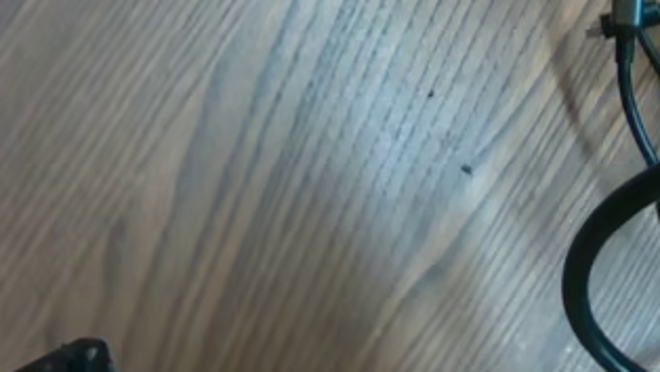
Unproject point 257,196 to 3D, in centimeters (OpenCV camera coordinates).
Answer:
(-3.0, 0.4, 31.4)

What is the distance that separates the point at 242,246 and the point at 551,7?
0.179 meters

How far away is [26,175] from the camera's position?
31.9 cm

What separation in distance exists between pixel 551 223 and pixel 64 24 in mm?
234

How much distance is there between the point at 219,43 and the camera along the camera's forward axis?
314 mm

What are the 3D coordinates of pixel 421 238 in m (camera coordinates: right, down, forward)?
(0.042, 0.024, 0.311)

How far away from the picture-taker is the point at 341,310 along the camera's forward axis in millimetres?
313

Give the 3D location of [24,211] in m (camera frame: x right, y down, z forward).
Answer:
(-0.127, 0.010, 0.319)

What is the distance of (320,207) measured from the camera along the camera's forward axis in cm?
31.3

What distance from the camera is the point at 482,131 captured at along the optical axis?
1.013ft

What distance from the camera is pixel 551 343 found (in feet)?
1.011

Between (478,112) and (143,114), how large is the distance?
148 mm

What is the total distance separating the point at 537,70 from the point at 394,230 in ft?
0.327

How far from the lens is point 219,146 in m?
0.315

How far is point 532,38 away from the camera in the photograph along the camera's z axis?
30.7 cm

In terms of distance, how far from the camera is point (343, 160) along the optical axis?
12.30 inches

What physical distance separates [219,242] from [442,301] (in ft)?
0.334

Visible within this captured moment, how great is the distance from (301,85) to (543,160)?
11.6 cm
